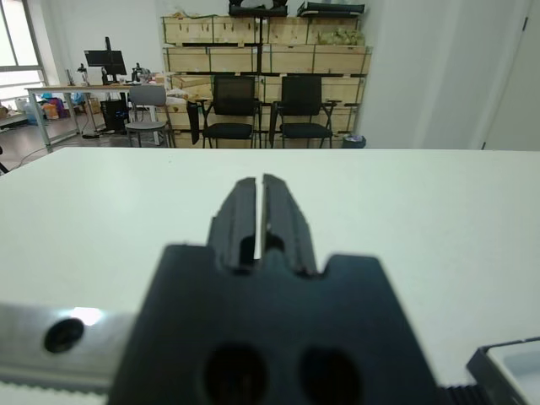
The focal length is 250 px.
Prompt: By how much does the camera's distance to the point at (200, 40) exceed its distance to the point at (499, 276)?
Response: It's 96.3 in deeper.

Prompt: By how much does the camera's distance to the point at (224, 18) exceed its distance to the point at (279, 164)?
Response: It's 80.7 in deeper.

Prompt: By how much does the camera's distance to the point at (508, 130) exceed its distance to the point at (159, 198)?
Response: It's 64.3 in deeper.

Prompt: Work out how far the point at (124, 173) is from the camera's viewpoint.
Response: Roughly 19.0 in.

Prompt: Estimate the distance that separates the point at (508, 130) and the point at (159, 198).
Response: Looks like 112.4 in.

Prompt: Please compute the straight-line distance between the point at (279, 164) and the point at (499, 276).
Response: roughly 14.8 in

